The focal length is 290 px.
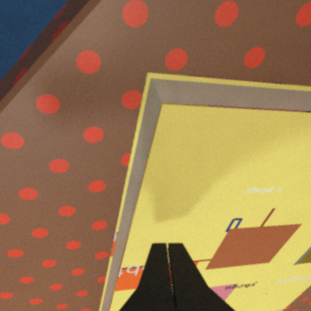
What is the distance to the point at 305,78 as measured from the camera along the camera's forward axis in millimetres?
120

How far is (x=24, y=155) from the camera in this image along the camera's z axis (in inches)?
4.47

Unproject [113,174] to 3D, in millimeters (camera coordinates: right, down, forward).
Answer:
(-19, 9, 132)

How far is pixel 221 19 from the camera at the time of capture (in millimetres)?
96

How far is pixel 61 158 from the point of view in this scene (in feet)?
0.389

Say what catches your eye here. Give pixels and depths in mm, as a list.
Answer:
- book (252, 185): 124 mm

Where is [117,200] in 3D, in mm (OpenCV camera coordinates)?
(-19, 22, 144)

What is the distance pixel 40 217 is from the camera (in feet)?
0.457

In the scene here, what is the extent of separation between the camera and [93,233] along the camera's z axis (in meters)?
0.158

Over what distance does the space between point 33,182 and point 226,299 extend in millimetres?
157

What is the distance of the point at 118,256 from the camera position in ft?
0.518

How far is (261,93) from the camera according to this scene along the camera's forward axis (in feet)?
0.368
